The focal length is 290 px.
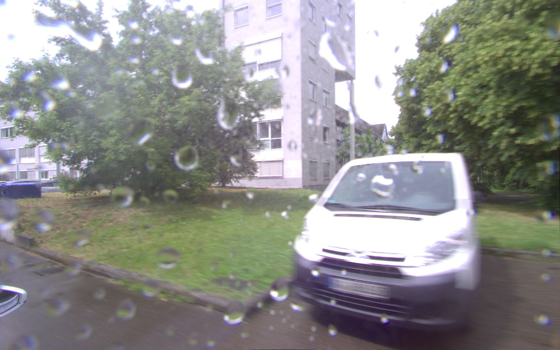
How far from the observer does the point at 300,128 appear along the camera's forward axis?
21503 mm

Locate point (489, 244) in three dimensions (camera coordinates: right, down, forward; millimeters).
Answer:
(4387, 1288, 6004)

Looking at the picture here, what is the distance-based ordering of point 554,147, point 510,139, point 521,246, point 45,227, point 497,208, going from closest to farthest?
point 521,246 < point 45,227 < point 554,147 < point 510,139 < point 497,208

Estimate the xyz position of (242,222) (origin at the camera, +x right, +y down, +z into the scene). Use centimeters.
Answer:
(-107, 112, 797)

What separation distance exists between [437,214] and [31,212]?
32.3 feet

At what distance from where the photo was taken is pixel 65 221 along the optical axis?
7581mm

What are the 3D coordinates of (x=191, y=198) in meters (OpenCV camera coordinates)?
(-3.24, 0.64, 10.41)

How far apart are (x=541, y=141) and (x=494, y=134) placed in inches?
90.5

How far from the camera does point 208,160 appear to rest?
9.92m

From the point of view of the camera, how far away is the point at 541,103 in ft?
30.9

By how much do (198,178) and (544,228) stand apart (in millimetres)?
10187

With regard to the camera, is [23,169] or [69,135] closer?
[69,135]

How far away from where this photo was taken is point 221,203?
33.7 ft

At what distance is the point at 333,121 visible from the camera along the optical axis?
26584 millimetres

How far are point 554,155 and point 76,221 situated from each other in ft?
48.9

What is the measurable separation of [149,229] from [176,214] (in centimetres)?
127

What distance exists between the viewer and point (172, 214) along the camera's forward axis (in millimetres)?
8401

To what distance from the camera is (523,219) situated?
390 inches

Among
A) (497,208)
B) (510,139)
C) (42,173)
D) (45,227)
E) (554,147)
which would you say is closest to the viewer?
(45,227)

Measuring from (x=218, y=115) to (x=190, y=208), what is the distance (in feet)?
10.3

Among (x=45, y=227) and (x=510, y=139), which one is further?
(x=510, y=139)

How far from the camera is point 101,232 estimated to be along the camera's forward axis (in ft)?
22.5

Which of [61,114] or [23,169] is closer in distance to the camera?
[61,114]
